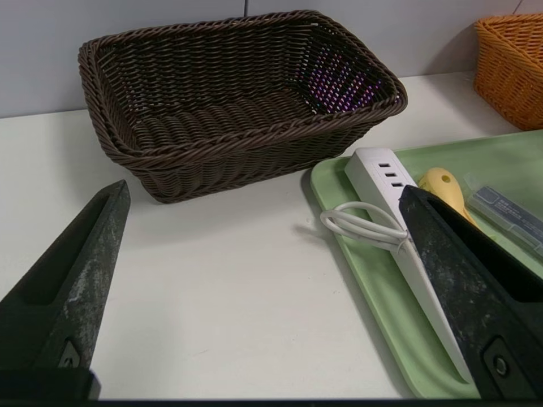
- How far off is the white table at column 213, row 328 from the spot at column 262, row 65? No need to be exact. Use a full sentence.
- Taking depth into account, the spot at column 262, row 65 and the white table at column 213, row 328 are 0.33m apart.
- Camera distance of the spot at column 362, row 226? No need to be exact. Use a full sentence.
- Seen from the camera, the spot at column 362, row 226 lies at a depth of 0.33m.
- Depth of the white table at column 213, row 328 from the viewer? No need to be exact. Use a full sentence.
- Relative to the camera, the white table at column 213, row 328 sits at a depth of 0.29m.
- Check whether the distance from the camera to the spot at column 297, row 176 is below 0.19m.
- no
- Depth reading at the spot at column 57, row 266? No need to be exact. Use a full sentence.
- The camera's distance to the spot at column 57, row 266 comes out to 0.08m.
